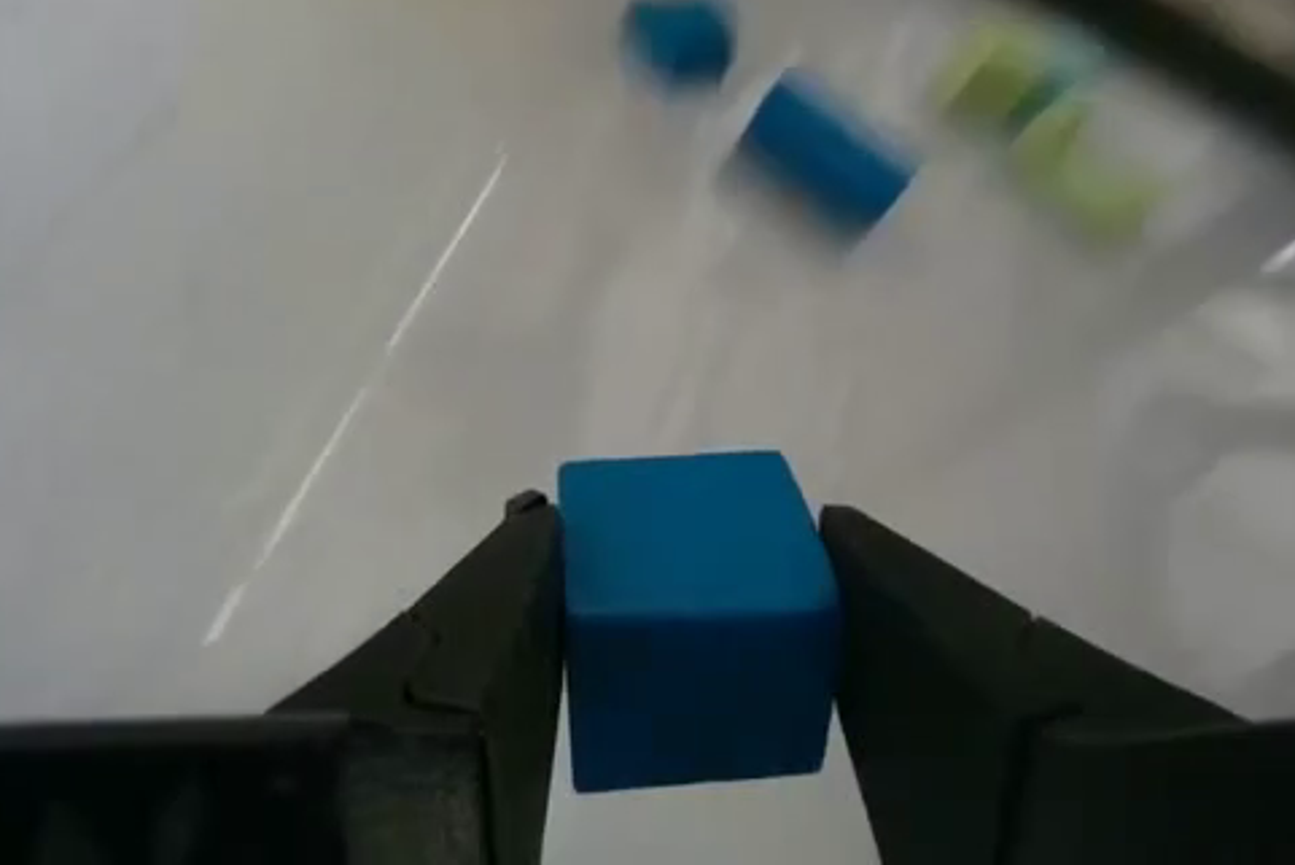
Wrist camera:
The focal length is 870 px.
I need the width of the blue cube seen at (695, 610). A rough figure will do. Answer in a sentence. A grasp on the blue cube seen at (695, 610) requires a jaw opening of about 1 in.
Where along the depth axis is the blue cube seen at (695, 610), counting from the camera? A rough figure will do. Answer in a sentence. From the viewpoint of this photo, the blue cube seen at (695, 610) is 3 in away.
